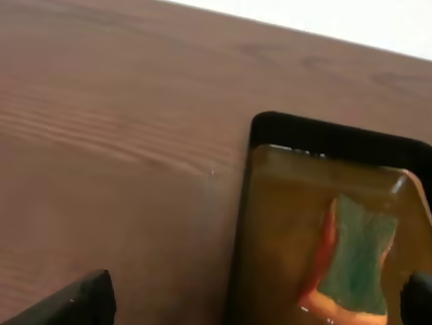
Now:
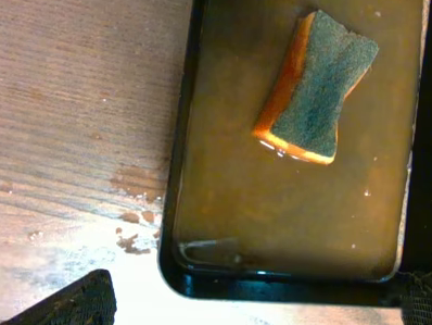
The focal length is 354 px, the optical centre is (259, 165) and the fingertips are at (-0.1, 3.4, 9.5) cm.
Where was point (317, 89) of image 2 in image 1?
[354, 253]
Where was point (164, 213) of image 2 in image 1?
out of view
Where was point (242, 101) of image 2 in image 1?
[283, 278]
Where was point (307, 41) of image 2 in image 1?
[336, 217]
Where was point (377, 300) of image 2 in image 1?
out of view
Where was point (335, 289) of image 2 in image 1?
out of view
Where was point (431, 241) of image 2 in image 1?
out of view
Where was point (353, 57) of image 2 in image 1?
[377, 226]
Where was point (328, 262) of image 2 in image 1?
out of view
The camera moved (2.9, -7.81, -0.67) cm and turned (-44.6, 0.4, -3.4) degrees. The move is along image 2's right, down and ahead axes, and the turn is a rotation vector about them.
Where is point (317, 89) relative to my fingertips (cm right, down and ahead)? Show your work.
Match in image 1: (354, 253)
Lens distortion: small
Corrected for the turn = (354, 253) rotated by (44.6, -0.4, 3.4) degrees = (366, -38)
Shift in y = -38 - 89 = -127 px
Pixels from centre = -38 - 165 = -203 px
Depth = (focal length * move down - pixels from centre * move ahead) / shift = (354 * (-7.81) - (-203) * (-0.67)) / (-127) = (-2764.74 - 136.01) / (-127) = -2900.75 / (-127) = 22.8 cm
Right of the camera = (x - centre x) * depth / focal length = (317 - 259) * 22.8 / 354 = 3.7 cm
Down from the camera = (y - centre y) * depth / focal length = (89 - 165) * 22.8 / 354 = -4.9 cm
Offset = (right, down, depth) - fingertips = (3.7, -4.9, 22.8) - (-0.1, 3.4, 9.5) = (3.8, -8.3, 13.3) cm
Between the fingers? no
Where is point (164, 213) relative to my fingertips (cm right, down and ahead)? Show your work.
Match in image 1: out of view, so can't triangulate
Depth by eye ~ 22.4 cm
Right of the camera = (x - centre x) * depth / focal length = (164 - 259) * 22.4 / 354 = -6.0 cm
Down from the camera = (y - centre y) * depth / focal length = (213 - 165) * 22.4 / 354 = 3.0 cm
Offset = (right, down, depth) - fingertips = (-6.0, 3.0, 22.4) - (-0.1, 3.4, 9.5) = (-5.9, -0.4, 12.9) cm
Between the fingers? no
